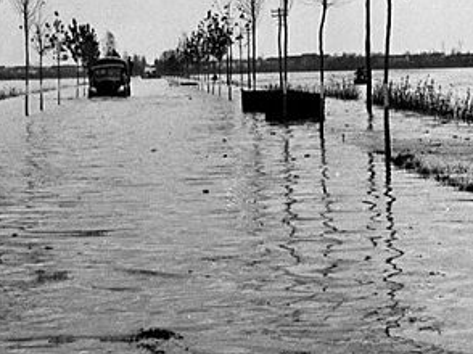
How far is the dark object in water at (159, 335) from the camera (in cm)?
761.7
